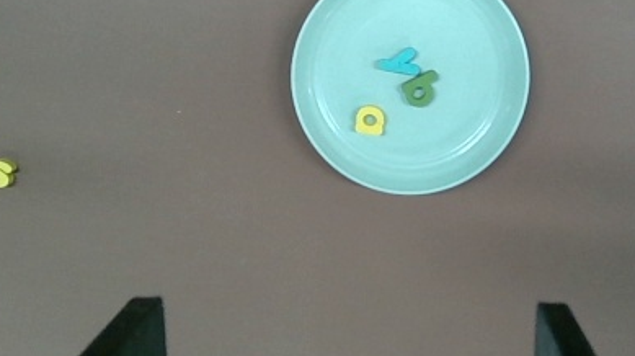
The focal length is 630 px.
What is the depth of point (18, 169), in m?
0.565
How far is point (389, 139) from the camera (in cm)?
55.2
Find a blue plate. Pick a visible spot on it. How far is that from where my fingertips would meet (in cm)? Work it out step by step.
Where the fingertips would meet: at (355, 316), depth ≈ 16.4 cm
Blue plate: at (395, 8), depth ≈ 53.4 cm
Ahead = object depth − fingertip depth = 53.4 − 16.4 = 37.0 cm
Right of the fingertips ≈ 0.9 cm
Down from the fingertips ≈ -12.5 cm
Straight-line distance = √(ahead² + right² + down²) = √(37.0² + 0.9² + (-12.5)²) = 39.1 cm
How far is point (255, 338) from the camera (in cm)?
58.6
